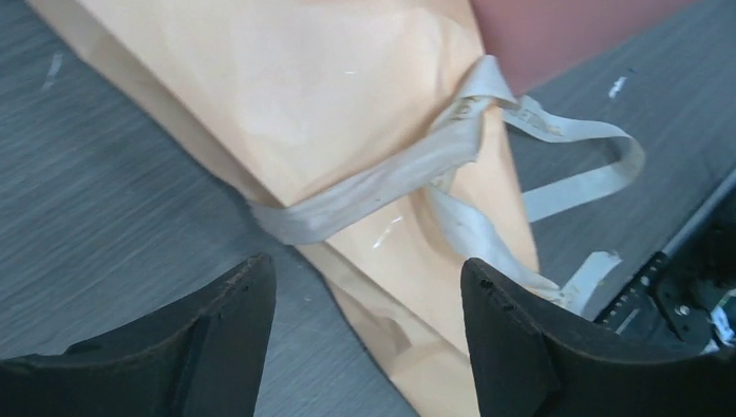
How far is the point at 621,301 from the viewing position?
1.340 ft

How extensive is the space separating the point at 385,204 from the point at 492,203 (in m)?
0.079

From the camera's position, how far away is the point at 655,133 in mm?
439

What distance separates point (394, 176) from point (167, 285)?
0.156 meters

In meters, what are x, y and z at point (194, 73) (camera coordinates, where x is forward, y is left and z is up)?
(0.203, 0.077, 0.060)

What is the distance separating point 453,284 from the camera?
278mm

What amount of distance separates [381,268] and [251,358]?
0.125 metres

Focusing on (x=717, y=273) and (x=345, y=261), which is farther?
(x=717, y=273)

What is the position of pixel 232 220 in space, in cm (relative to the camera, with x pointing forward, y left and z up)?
(29.0, 8.5, -0.7)

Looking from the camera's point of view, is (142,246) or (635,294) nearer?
(142,246)

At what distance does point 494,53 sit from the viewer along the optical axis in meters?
0.269

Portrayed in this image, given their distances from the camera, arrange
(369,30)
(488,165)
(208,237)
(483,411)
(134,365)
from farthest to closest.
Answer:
(208,237), (488,165), (369,30), (483,411), (134,365)

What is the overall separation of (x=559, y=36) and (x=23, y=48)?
29.4cm

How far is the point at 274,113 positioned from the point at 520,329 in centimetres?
17.2

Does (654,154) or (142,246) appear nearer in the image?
(142,246)

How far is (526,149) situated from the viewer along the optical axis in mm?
380

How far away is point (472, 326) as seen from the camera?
0.417 ft

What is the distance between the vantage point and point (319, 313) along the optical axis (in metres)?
0.308

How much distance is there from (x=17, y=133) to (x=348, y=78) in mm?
186

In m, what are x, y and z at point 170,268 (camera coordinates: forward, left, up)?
(0.275, 0.119, -0.036)

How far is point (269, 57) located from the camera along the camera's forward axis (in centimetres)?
21.9

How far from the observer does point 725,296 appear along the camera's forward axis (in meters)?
0.452

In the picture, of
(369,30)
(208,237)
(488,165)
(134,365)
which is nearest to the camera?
(134,365)
